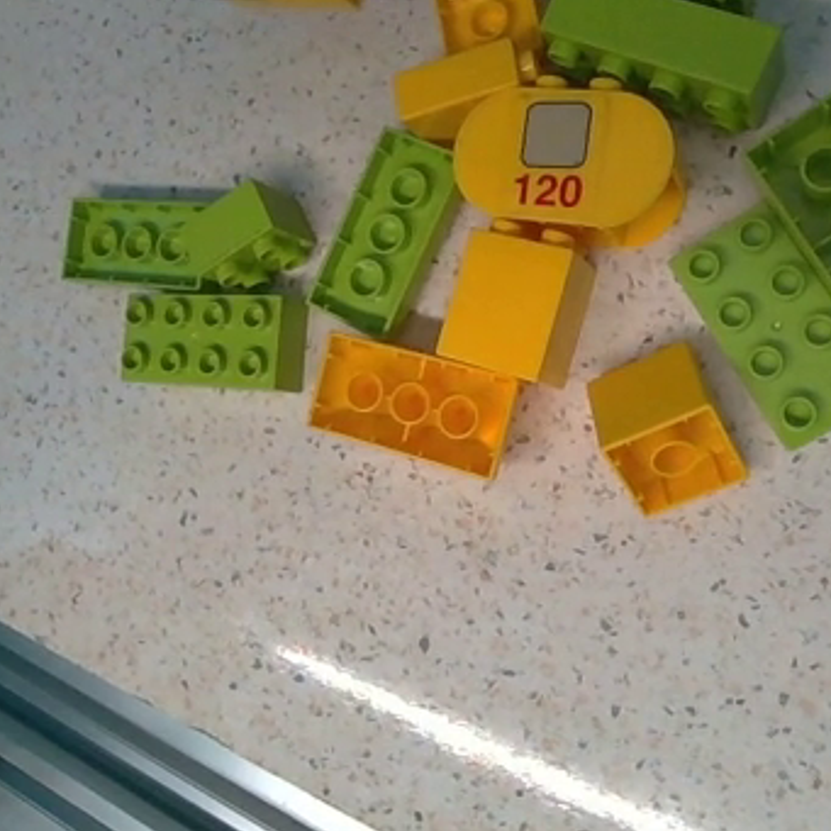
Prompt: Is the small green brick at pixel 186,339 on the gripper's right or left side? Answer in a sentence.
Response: To grasp the small green brick at pixel 186,339, the jaws have to slide left.

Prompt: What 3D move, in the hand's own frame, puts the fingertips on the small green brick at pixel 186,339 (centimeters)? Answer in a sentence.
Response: Move the gripper 7.3 cm left, 6.2 cm down and 23.0 cm forward.

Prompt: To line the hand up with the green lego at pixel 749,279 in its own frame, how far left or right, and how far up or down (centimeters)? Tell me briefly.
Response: You'd move 9.7 cm right and 2.2 cm down.

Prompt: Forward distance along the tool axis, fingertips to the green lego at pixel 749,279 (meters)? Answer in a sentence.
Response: The remaining forward travel before the fingers are even with the green lego at pixel 749,279 is 0.182 m.

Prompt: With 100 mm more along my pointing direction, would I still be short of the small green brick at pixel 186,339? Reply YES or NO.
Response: YES

